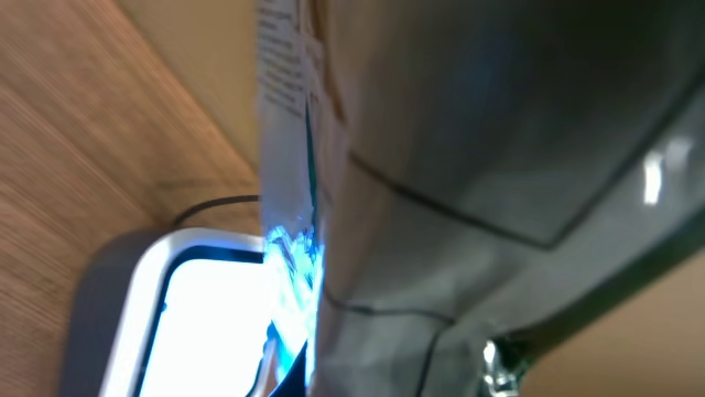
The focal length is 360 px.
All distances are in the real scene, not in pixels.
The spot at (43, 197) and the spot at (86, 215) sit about 2.2 centimetres from each other.
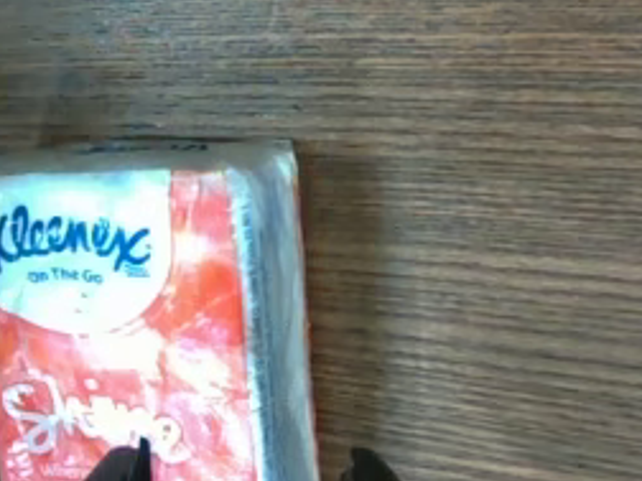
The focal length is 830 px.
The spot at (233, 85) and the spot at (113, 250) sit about 3.6 centimetres from each other.
